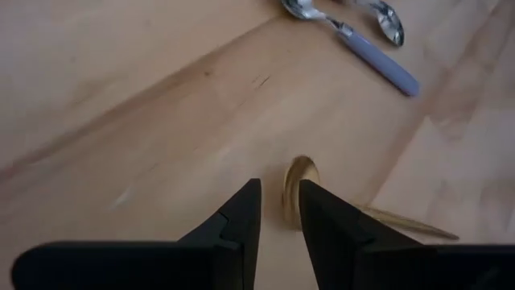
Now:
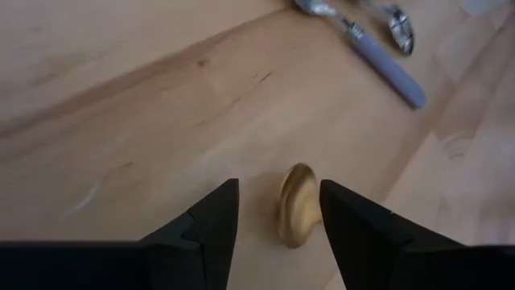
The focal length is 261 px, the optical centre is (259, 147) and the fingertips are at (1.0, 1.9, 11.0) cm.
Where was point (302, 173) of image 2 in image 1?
[304, 164]
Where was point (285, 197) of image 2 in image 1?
[289, 186]
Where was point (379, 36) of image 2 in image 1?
[370, 31]
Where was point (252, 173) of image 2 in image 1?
[260, 166]
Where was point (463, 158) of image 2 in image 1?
[461, 139]
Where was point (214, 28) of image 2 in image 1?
[216, 41]
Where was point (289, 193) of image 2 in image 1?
[292, 182]
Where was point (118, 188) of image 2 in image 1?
[148, 186]
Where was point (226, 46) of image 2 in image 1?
[229, 56]
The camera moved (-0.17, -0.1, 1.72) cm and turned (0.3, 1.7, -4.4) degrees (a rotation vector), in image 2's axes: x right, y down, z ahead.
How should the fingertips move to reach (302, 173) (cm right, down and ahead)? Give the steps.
Match in image 1: (304, 164)
Lens distortion: small
Corrected for the turn = (304, 164) rotated by (-0.3, -1.7, 4.4) degrees = (295, 168)
Shift in x = 295 - 302 = -7 px, too small to triangulate
Depth ≈ 12.2 cm
Right of the camera = (x - centre x) · depth / focal length = (302 - 259) · 12.2 / 261 = 2.0 cm
Down from the camera = (y - centre y) · depth / focal length = (173 - 147) · 12.2 / 261 = 1.2 cm
Offset = (right, down, depth) - fingertips = (2.0, 1.2, 12.2) - (1.0, 1.9, 11.0) = (1.0, -0.7, 1.2) cm
If I closed now, would that point be between the fingertips? maybe
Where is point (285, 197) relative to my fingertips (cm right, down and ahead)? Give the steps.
Match in image 1: (289, 186)
Lens distortion: small
Corrected for the turn = (289, 186) rotated by (-0.3, -1.7, 4.4) degrees = (278, 189)
Shift in y = 189 - 197 = -8 px, too small to triangulate
Depth ≈ 11.5 cm
Right of the camera = (x - centre x) · depth / focal length = (285 - 259) · 11.5 / 261 = 1.1 cm
Down from the camera = (y - centre y) · depth / focal length = (197 - 147) · 11.5 / 261 = 2.2 cm
Offset = (right, down, depth) - fingertips = (1.1, 2.2, 11.5) - (1.0, 1.9, 11.0) = (0.1, 0.3, 0.5) cm
If I closed now, would that point be between the fingertips? yes
